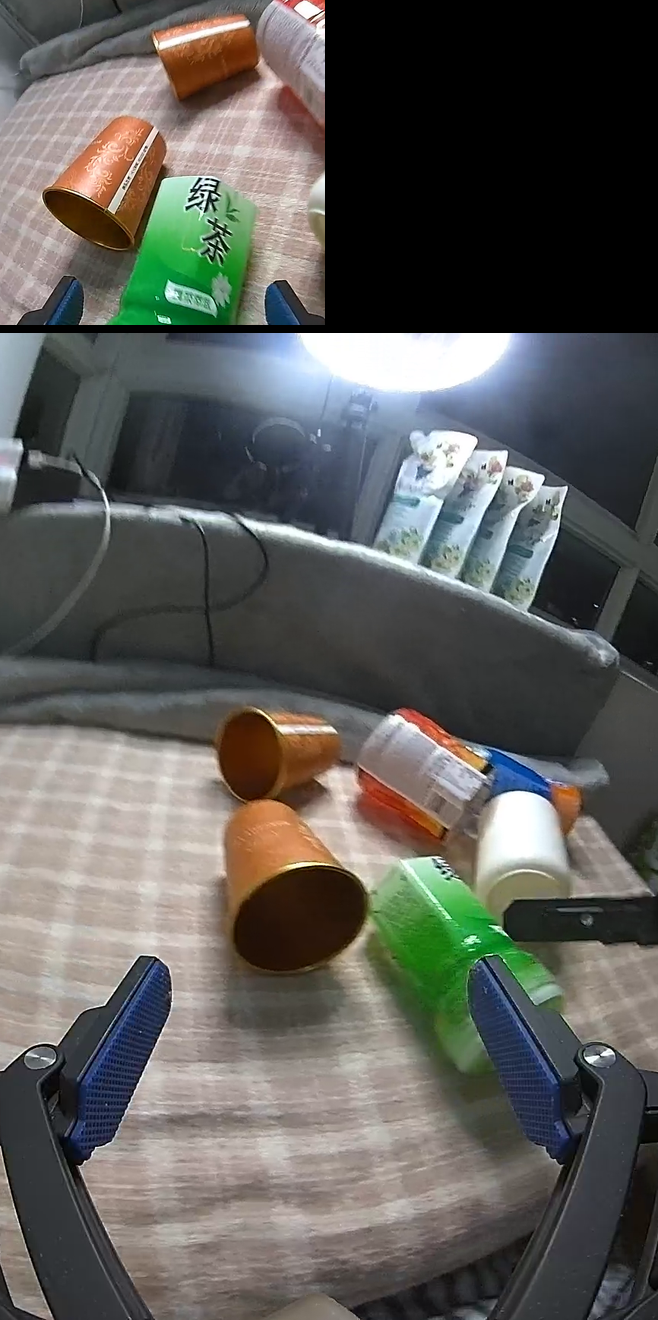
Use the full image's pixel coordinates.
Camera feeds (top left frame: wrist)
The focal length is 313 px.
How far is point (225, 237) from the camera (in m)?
0.15
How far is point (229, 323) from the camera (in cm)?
13.7
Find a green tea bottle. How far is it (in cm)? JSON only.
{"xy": [184, 287], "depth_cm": 13.2}
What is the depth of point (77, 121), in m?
0.36
